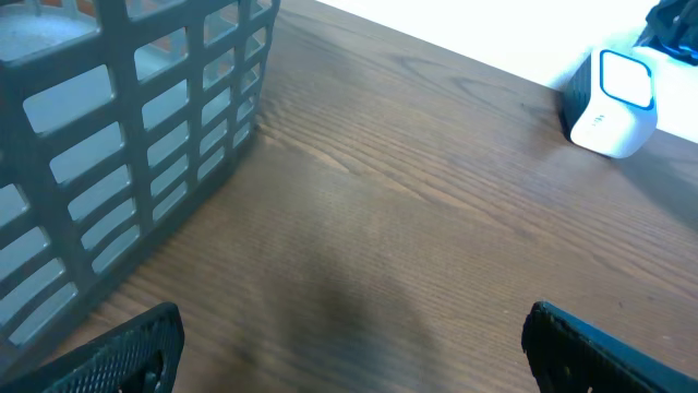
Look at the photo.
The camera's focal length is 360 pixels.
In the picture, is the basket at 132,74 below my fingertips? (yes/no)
no
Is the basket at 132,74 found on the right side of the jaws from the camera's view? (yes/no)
no
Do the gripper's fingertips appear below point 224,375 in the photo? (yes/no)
no
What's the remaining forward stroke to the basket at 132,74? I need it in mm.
roughly 54 millimeters
